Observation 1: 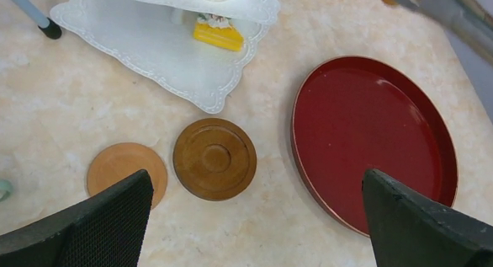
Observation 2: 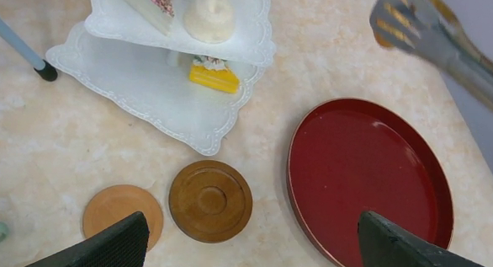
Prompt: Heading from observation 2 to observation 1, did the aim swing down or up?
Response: down

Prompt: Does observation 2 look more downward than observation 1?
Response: no

